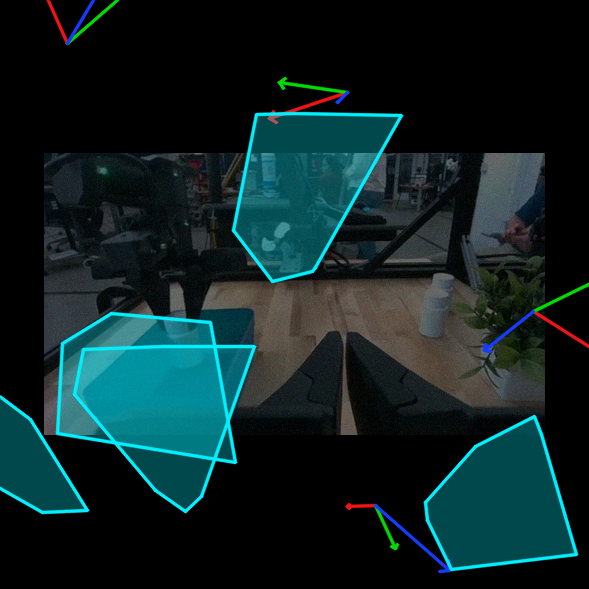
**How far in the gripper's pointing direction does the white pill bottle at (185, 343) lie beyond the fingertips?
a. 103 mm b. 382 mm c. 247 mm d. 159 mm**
c

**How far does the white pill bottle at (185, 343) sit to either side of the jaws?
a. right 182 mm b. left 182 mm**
b

